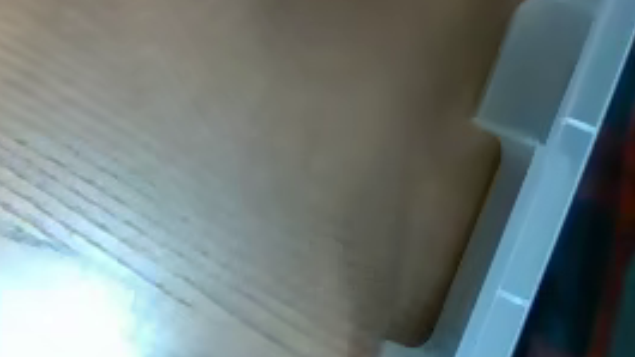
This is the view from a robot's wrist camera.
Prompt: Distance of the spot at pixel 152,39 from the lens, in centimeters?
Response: ~32.6 cm

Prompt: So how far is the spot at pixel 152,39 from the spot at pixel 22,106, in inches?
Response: ~2.4 in

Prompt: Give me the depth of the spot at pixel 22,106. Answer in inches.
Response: ~12.7 in

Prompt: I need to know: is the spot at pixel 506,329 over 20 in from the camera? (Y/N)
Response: N

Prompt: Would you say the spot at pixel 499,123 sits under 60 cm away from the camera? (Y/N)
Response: Y

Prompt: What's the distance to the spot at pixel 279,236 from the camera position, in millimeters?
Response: ~342 mm

